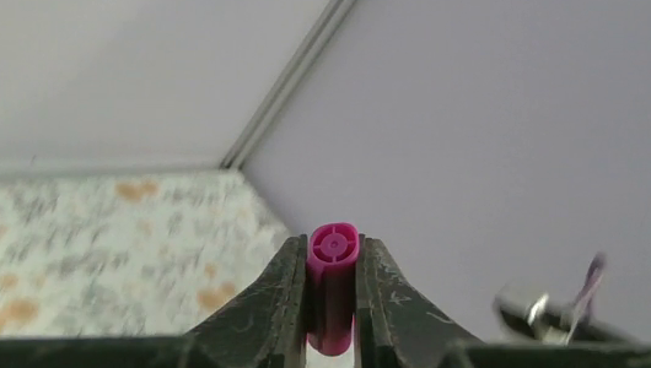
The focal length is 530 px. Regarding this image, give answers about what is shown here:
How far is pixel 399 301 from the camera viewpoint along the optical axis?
94 mm

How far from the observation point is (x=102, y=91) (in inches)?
26.65

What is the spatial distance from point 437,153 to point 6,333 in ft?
1.92

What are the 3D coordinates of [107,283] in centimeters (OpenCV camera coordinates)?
(-24.9, 11.5, 61.4)

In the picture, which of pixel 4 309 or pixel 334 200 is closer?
pixel 4 309

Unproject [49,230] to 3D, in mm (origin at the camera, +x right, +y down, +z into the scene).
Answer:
(-321, 54, 625)

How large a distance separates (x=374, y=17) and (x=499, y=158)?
30.0cm

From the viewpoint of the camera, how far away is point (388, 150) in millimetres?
840

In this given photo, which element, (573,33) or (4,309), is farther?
(573,33)

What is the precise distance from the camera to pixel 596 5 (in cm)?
66.9

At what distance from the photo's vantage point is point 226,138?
942 millimetres

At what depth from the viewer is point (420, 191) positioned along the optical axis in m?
0.81

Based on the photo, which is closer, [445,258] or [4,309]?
[4,309]

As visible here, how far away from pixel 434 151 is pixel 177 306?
1.399ft

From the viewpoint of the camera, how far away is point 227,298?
709 mm

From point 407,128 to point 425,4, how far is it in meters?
0.19

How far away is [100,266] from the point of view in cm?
62.6

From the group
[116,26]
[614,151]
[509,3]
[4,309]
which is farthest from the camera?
[509,3]

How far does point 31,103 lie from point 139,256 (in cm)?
22.0

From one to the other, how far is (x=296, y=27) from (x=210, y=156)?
0.907 feet

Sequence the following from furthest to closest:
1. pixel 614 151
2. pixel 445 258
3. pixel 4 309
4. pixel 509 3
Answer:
pixel 445 258 > pixel 509 3 > pixel 614 151 > pixel 4 309

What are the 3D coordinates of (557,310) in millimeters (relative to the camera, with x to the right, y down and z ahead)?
(188, 103, 418)

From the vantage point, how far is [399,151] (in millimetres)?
830
